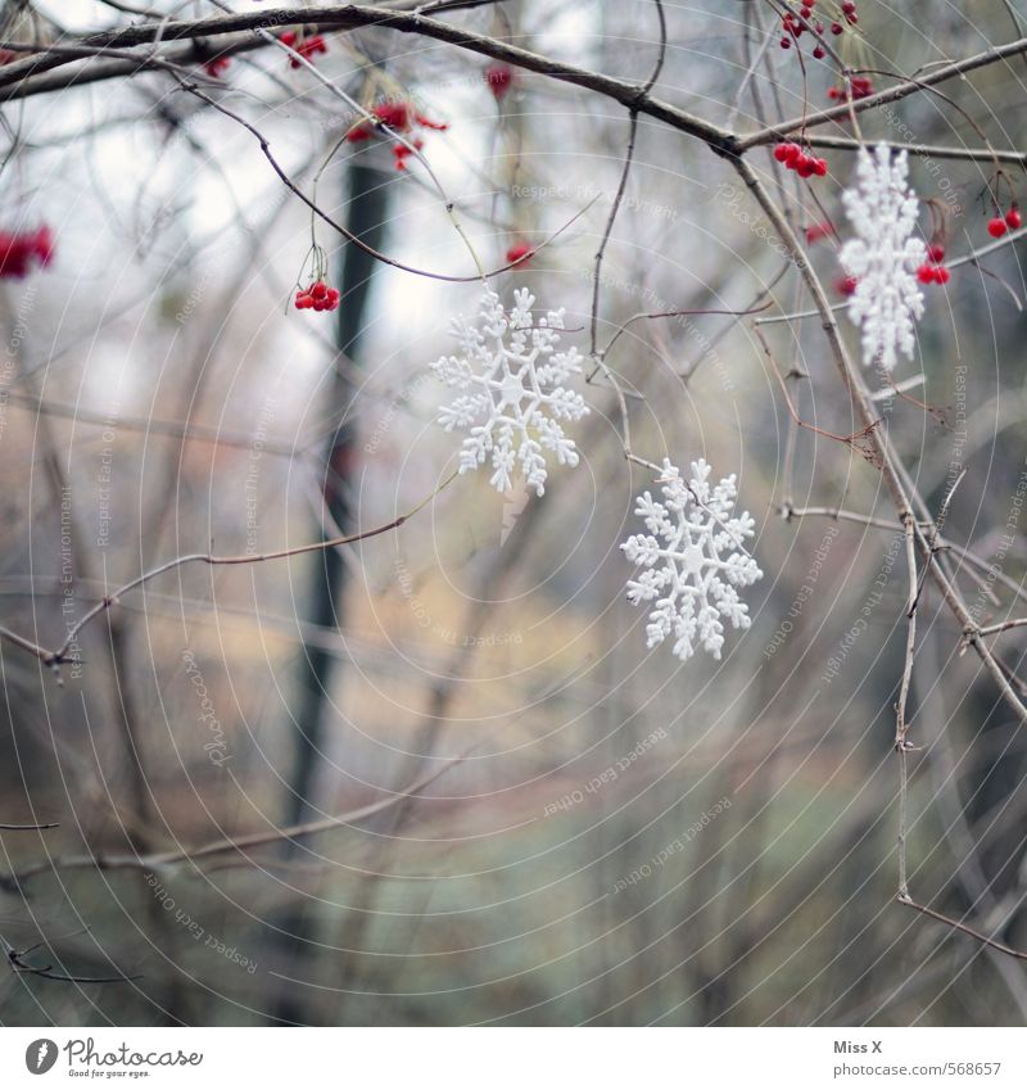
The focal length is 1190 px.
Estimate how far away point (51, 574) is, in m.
0.55
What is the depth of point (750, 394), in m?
0.62
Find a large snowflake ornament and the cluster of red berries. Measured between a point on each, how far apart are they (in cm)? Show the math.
Large snowflake ornament: at (883, 254), depth ≈ 56.3 cm
Cluster of red berries: at (398, 125), depth ≈ 56.0 cm
Difference in the image plane ≈ 23.6 cm
Depth difference = 56.3 − 56.0 = 0.3 cm
Straight-line distance = √(difference in the image plane² + depth difference²) = √(23.6² + 0.3²) = 23.6 cm
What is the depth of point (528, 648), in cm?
60.7
